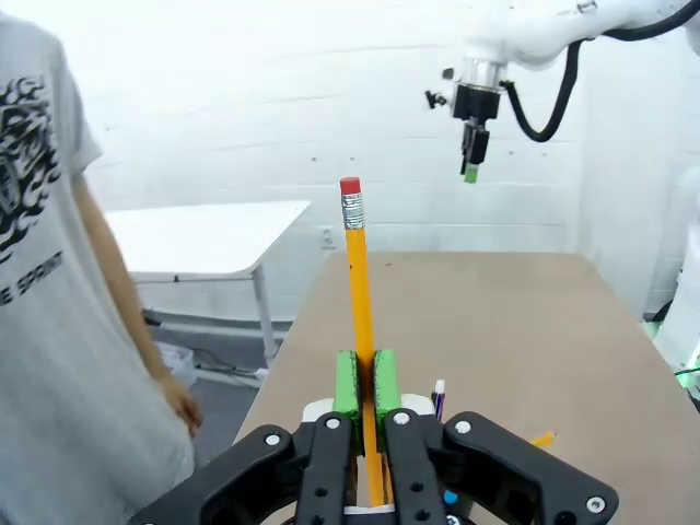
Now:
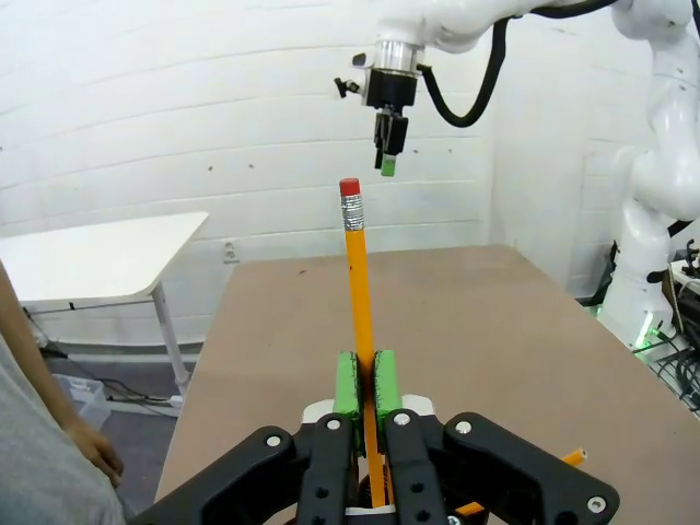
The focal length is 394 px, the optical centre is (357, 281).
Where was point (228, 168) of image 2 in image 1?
[329, 161]
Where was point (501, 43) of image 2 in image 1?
[574, 64]
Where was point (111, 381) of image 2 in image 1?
[201, 350]
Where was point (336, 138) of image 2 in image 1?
[433, 137]
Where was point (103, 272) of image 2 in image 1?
[209, 251]
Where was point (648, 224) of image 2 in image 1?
out of view
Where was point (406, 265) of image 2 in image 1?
[483, 266]
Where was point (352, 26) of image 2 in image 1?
[448, 30]
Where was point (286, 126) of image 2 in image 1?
[385, 123]
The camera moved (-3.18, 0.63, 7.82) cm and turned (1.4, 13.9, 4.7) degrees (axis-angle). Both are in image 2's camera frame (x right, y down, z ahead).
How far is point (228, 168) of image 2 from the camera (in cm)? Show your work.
Match in image 1: (329, 161)
Lens distortion: too large to triangulate
Estimated depth ≈ 154.9 cm
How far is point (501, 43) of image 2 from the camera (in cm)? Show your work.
Match in image 1: (574, 64)
Lens distortion: too large to triangulate
Estimated depth ≈ 47.3 cm
